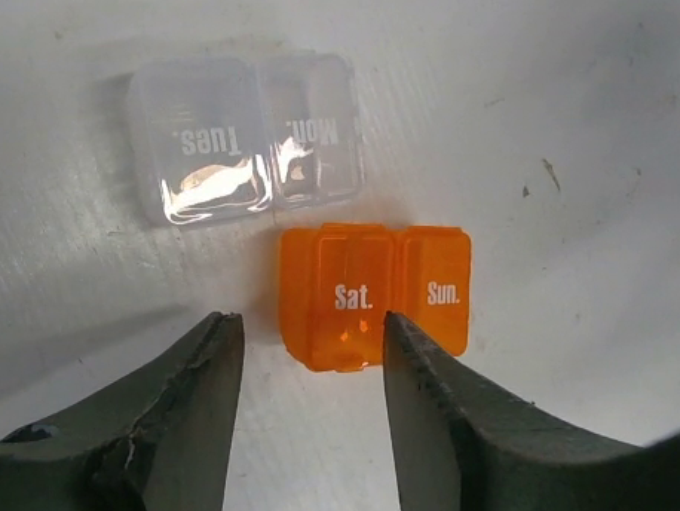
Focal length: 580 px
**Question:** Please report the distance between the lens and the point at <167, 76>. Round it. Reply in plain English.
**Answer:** Looking through the camera, the point at <167, 76> is about 13cm away.

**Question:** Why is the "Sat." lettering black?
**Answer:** It's white, not black.

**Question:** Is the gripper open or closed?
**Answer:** It's open.

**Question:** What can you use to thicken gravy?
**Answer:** Flour or cornstarch.

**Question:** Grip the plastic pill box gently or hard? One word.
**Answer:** Gently

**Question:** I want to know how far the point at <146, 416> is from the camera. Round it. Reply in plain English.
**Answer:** The point at <146, 416> appears at a camera distance of 8cm.

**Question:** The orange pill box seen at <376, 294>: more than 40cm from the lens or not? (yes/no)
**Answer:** no

